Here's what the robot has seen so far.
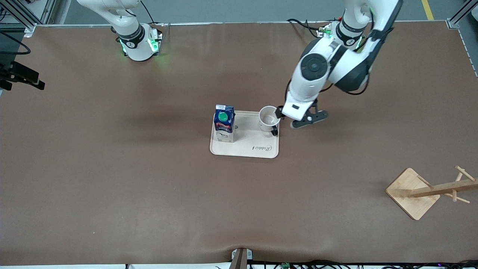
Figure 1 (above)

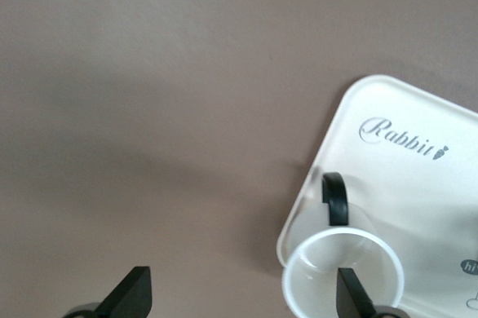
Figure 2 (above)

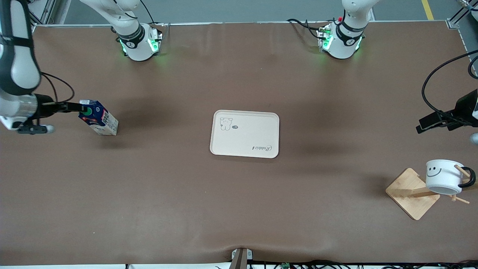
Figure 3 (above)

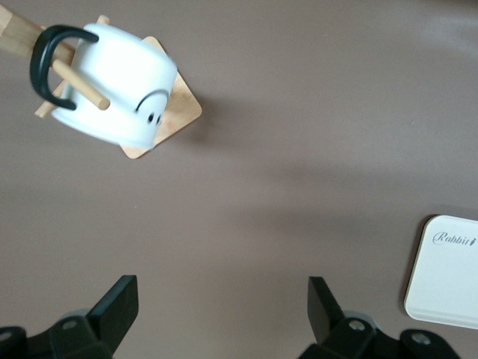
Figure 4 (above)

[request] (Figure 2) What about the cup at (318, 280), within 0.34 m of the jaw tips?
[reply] yes
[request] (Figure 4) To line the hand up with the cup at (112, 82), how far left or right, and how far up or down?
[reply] left: 0.096 m and up: 0.138 m
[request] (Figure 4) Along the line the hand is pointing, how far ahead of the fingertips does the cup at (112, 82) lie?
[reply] 0.087 m
